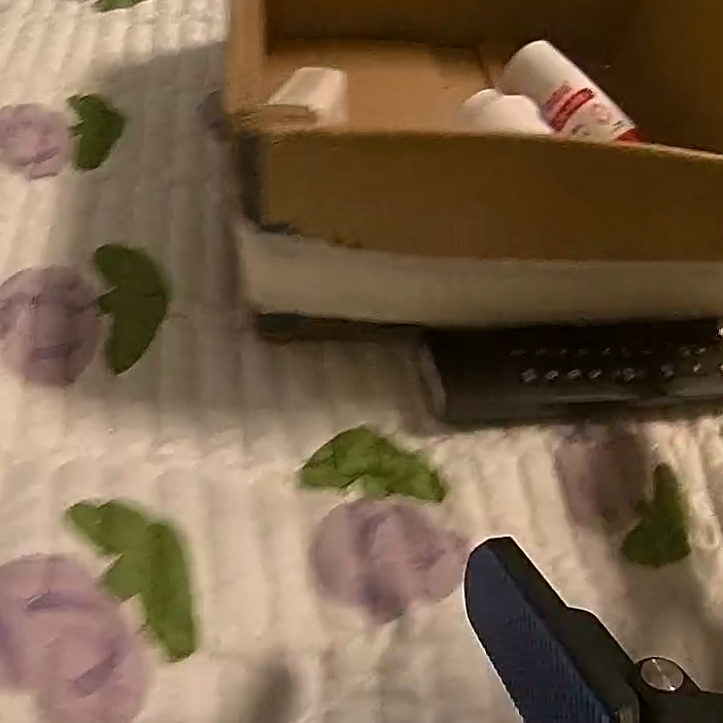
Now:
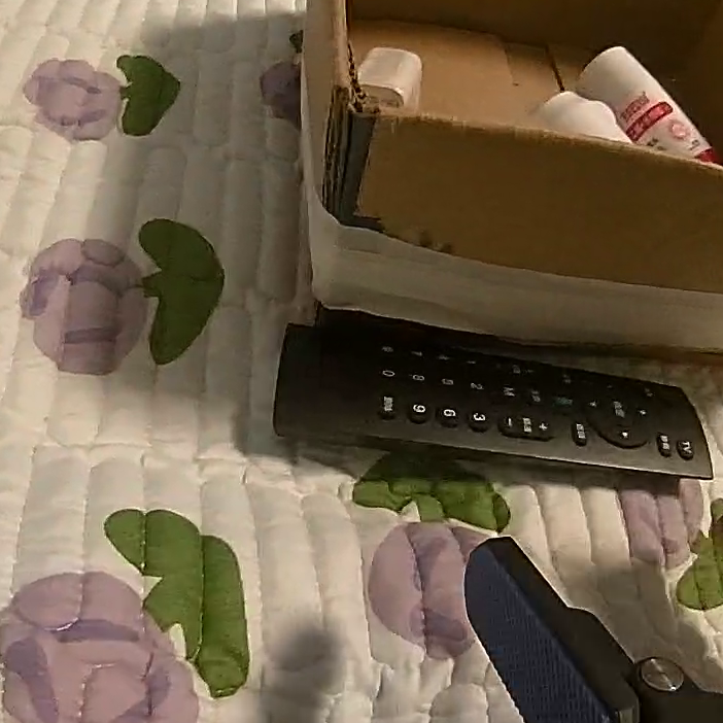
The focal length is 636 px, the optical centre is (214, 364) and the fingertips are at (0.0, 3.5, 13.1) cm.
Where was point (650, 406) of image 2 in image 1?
[585, 373]
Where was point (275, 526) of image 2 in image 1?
[225, 509]
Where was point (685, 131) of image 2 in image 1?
[607, 114]
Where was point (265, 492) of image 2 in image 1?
[215, 480]
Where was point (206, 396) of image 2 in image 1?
[158, 399]
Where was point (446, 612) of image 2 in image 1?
[388, 578]
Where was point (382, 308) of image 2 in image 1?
[313, 306]
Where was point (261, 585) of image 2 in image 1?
[212, 561]
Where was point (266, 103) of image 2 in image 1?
[206, 128]
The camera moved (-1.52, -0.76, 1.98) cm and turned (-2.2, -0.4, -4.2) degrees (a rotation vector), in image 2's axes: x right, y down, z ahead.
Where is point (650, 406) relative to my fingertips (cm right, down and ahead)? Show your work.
In image 1: (585, 373)
Lens distortion: too large to triangulate
Depth by eye ≈ 17.6 cm
Right of the camera ≈ 14.6 cm
Down from the camera ≈ 1.4 cm
From the fingertips = (right, down, depth) - fingertips = (14.6, 1.4, 17.6) - (0.0, 3.5, 13.1) = (14.6, -2.1, 4.5) cm
Between the fingers? no
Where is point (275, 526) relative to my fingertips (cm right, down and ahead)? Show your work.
In image 1: (225, 509)
Lens distortion: small
Corrected for the turn = (225, 509) rotated by (2.2, 0.4, 4.2) degrees = (220, 484)
Parallax in x = 220 - 275 = -55 px
Pixels from centre = 220 - 214 = 6 px
Depth = (focal length · move right - pixels from centre · move ahead) / parallax = (636 · (-1.52) - 6 · 1.98) / (-55) = (-966.72 - 11.88) / (-55) = -978.6 / (-55) = 17.8 cm
Right of the camera ≈ 1.7 cm
Down from the camera ≈ 4.7 cm
From the fingertips = (right, down, depth) - fingertips = (1.7, 4.7, 17.8) - (0.0, 3.5, 13.1) = (1.7, 1.2, 4.7) cm
Between the fingers? no
